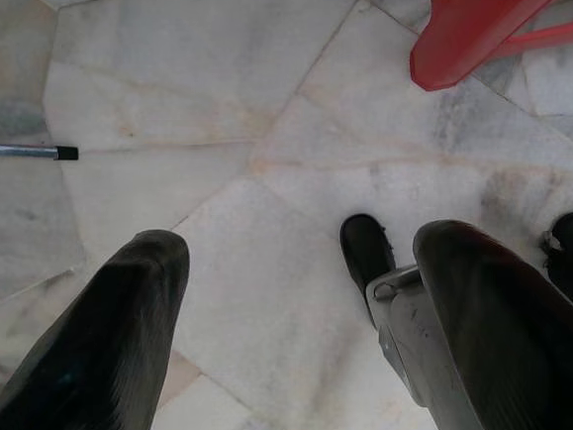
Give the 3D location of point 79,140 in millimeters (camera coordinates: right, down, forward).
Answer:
(-341, -123, 664)

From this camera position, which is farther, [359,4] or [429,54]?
[359,4]

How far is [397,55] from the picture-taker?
2.038 feet

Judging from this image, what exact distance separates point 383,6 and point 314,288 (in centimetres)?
44.4

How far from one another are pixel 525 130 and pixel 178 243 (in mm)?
654

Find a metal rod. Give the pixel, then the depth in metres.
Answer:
(13, 152), 0.649 metres

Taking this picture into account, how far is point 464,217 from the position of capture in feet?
2.053

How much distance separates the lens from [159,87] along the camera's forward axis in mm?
650

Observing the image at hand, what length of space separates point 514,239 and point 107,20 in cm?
72.7

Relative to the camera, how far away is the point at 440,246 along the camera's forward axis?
9.2 centimetres

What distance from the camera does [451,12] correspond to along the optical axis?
45.4cm

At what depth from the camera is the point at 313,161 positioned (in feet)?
2.090

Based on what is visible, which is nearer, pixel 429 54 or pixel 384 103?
pixel 429 54

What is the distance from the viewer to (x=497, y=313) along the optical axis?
6.9 cm

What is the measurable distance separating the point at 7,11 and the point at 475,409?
0.855 metres

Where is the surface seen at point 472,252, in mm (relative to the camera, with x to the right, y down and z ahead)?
(37, 8, 82)

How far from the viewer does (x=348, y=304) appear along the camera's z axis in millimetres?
637
